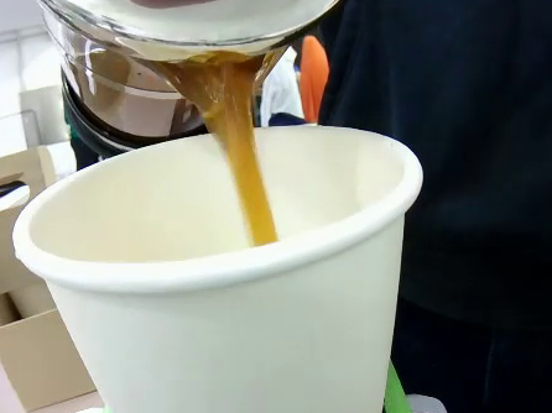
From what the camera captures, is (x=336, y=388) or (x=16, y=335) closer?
(x=336, y=388)

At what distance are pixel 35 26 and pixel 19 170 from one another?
19.912 ft

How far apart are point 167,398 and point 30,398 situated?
0.37 m

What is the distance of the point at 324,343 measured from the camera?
0.07 metres

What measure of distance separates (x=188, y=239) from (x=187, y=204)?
1.0cm

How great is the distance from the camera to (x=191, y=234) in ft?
0.43

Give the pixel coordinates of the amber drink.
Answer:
(241, 153)

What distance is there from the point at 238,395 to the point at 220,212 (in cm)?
7.4

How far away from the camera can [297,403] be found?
71 mm

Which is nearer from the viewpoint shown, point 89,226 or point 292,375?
point 292,375

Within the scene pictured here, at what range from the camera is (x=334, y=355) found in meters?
0.07

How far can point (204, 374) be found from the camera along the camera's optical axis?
0.213 ft

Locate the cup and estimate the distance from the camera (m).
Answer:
[232, 340], 0.062 m

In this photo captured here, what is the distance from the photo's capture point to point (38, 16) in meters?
4.74

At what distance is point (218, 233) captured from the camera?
5.33 inches

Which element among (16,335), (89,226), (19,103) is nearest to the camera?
(89,226)

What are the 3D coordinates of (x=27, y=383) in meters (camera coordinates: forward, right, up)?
(0.338, -0.221, -0.155)

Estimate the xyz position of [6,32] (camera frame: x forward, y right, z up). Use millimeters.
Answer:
(4969, -3509, 2424)

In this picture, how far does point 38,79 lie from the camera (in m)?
5.44

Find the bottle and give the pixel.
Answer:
[182,8]
